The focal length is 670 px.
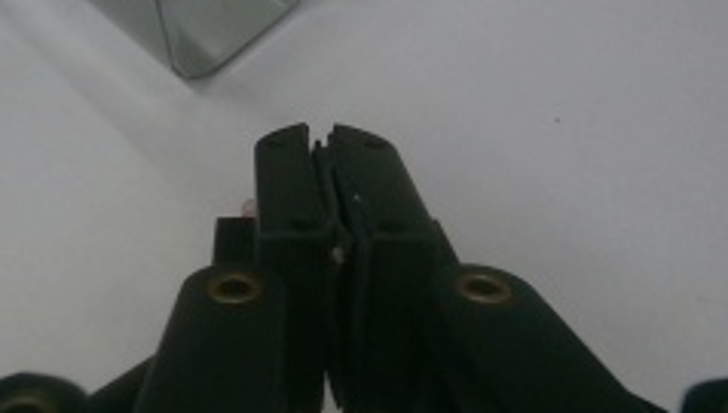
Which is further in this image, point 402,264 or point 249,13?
point 249,13

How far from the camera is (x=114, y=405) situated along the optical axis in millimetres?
62

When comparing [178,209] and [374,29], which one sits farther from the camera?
[374,29]

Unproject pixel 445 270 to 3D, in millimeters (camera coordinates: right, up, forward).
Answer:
(9, -7, 79)

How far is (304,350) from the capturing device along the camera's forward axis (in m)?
0.082

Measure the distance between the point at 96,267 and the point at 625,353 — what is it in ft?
0.440

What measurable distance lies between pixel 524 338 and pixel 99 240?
13.5 centimetres

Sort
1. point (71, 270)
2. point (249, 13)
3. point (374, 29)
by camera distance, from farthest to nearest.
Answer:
1. point (374, 29)
2. point (249, 13)
3. point (71, 270)

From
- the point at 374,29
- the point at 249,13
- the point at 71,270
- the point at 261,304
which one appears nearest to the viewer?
the point at 261,304

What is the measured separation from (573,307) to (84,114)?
14.5 centimetres

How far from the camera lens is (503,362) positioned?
65 mm

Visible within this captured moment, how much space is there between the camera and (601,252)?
0.188 metres

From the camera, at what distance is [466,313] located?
0.236 feet

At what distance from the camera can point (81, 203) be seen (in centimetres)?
17.7

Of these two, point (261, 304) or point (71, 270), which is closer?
point (261, 304)

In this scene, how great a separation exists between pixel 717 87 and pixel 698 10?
0.101 feet

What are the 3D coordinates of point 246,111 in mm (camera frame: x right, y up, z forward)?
(-36, 28, 196)

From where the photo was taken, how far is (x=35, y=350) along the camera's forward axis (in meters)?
0.159

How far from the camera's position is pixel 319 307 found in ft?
0.264

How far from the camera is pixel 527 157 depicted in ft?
0.651

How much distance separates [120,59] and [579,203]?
0.142 m

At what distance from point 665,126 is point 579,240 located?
0.157 feet

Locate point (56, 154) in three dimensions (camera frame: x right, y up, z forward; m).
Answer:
(-0.090, 0.015, 0.182)
